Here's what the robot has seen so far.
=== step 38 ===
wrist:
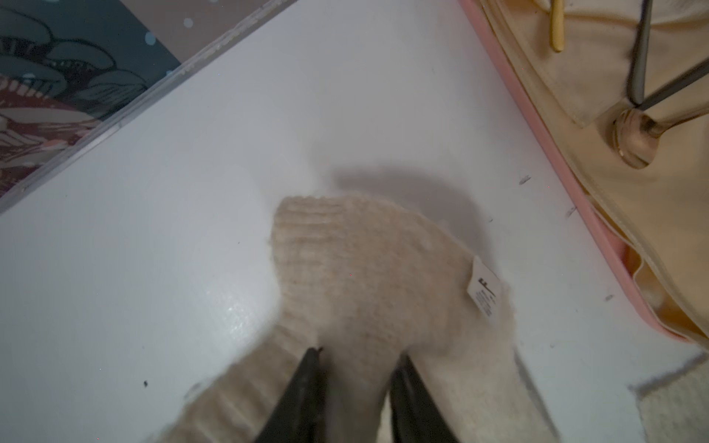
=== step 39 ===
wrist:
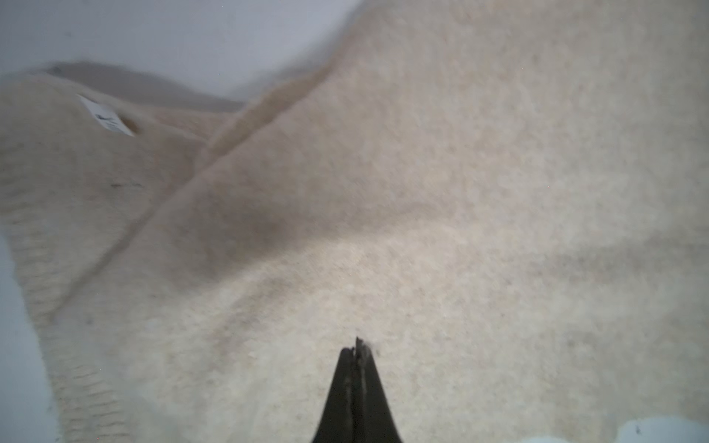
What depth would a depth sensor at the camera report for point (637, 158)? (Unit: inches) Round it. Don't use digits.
Seven inches.

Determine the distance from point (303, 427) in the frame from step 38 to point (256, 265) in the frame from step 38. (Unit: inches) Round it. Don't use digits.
Five inches.

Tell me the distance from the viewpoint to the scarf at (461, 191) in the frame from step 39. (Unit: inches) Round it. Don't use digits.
Six inches.

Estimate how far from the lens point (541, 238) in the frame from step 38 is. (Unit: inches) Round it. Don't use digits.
Seven inches.

